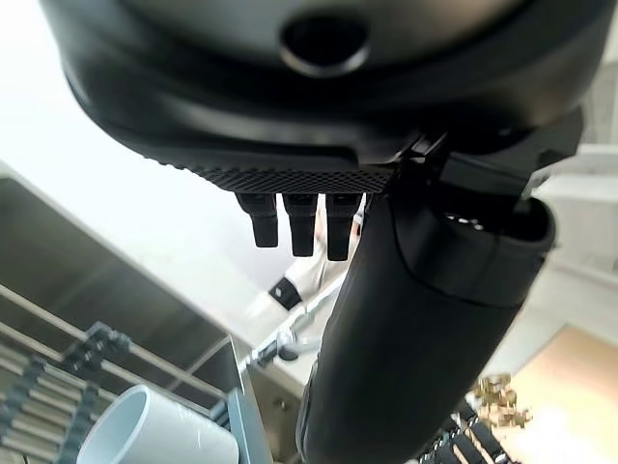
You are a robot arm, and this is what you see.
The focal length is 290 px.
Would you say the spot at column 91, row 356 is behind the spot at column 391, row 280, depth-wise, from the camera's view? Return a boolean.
True

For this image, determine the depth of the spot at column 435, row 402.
7.4 centimetres.

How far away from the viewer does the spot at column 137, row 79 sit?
4.9 centimetres.

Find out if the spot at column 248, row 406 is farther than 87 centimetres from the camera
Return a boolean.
False

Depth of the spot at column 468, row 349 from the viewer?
6.7 centimetres.

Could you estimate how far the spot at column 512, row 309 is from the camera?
6.3 centimetres.

